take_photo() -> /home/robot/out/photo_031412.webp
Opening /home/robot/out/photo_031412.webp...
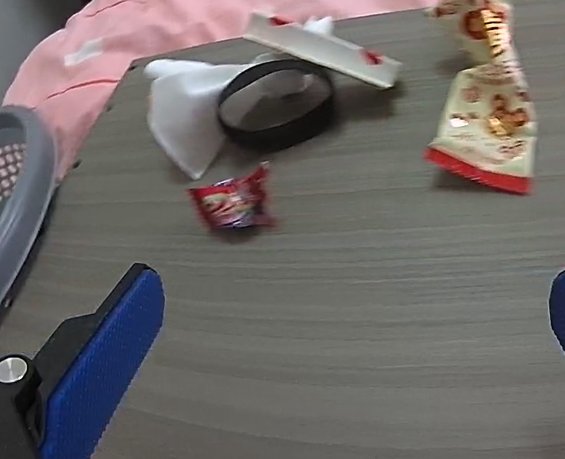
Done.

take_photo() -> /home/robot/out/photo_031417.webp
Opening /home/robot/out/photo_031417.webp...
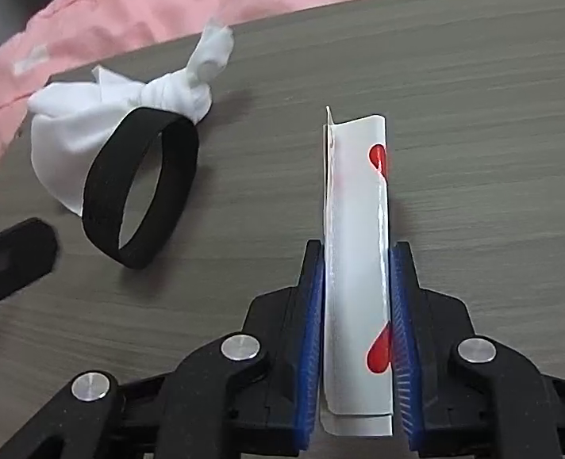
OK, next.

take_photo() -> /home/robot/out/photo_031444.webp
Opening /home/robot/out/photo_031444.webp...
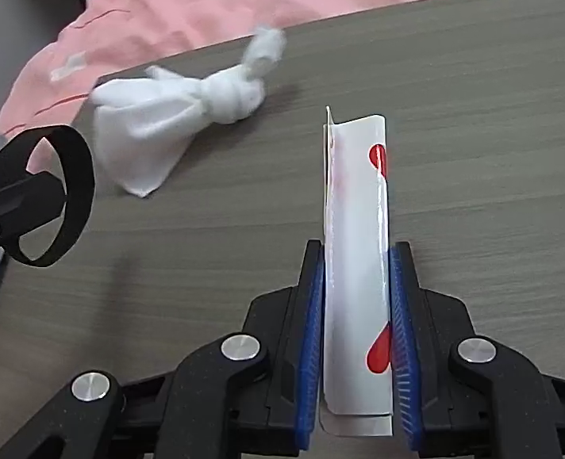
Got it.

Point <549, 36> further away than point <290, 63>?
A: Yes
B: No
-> B
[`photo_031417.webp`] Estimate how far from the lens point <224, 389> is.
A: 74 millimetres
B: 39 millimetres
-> A
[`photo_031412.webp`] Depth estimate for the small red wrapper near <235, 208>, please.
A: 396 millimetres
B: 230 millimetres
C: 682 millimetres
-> B
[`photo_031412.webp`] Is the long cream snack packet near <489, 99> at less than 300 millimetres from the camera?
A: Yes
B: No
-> A
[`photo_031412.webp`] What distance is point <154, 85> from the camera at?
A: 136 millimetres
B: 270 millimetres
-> B
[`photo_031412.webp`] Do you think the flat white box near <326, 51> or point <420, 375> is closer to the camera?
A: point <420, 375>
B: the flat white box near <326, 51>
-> A
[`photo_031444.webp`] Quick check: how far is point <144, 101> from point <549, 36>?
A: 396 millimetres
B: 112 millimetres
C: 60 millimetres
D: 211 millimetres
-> D
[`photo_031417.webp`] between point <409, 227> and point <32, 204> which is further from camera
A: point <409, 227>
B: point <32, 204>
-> B
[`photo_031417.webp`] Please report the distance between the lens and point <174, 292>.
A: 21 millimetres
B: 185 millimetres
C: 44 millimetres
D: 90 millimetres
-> B
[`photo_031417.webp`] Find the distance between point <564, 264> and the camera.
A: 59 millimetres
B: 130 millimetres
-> B
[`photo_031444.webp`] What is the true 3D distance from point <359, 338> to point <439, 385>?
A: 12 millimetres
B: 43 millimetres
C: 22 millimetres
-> B
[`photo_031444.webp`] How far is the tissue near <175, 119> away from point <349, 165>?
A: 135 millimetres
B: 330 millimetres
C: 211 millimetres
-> A
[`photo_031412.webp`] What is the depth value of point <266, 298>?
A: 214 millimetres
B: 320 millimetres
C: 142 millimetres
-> A
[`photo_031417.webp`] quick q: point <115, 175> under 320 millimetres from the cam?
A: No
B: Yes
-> B
